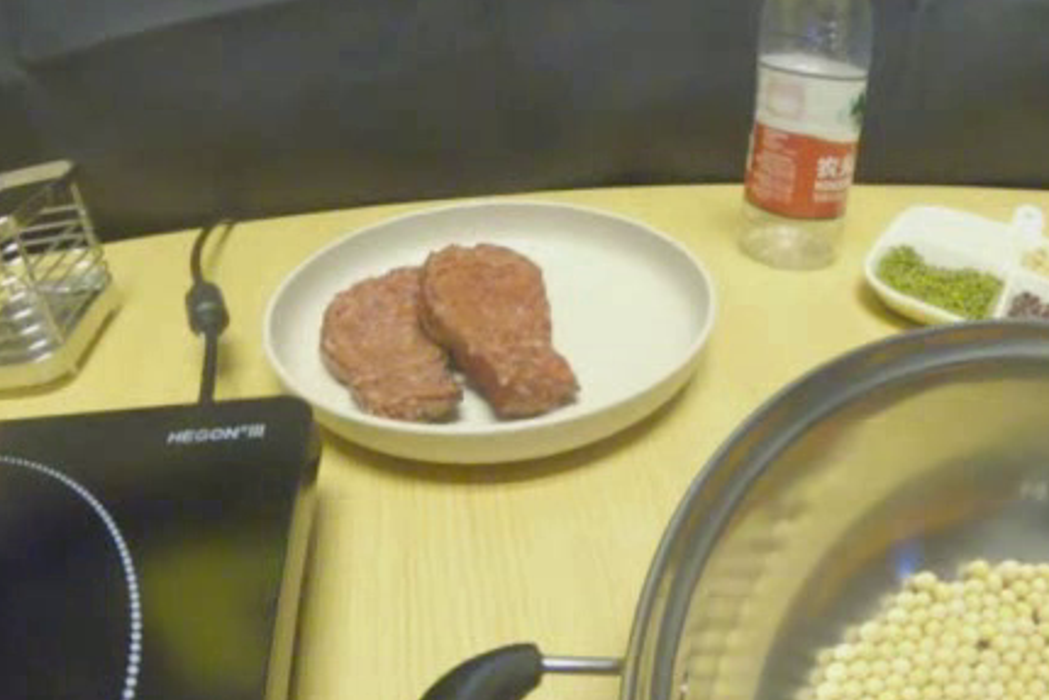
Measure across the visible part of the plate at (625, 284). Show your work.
Real size ≈ 21.3 cm
Edges: (264, 331), (708, 331)
Size in the image = 708 − 264 = 444 px
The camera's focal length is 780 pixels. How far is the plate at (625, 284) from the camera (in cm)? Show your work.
Distance = focal length × real size / size in the image = 780 × 21.3 / 444 = 37.4 cm
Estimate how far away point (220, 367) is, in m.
0.374
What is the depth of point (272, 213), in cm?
51.6
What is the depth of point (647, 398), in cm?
30.3
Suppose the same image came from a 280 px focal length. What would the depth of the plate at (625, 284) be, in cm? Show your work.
Distance = focal length × real size / size in the image = 280 × 21.3 / 444 = 13.4 cm
